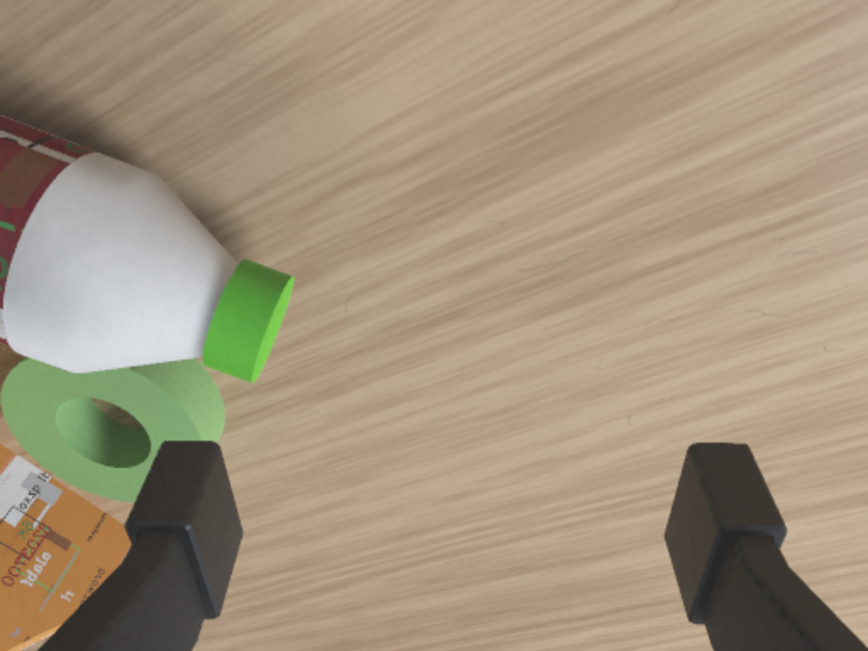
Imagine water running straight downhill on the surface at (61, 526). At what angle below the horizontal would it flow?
90°
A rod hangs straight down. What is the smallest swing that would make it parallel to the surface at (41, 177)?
17°
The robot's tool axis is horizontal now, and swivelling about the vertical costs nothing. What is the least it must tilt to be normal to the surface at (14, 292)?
75°
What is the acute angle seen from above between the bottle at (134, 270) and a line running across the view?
20°
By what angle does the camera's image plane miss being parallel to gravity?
53°
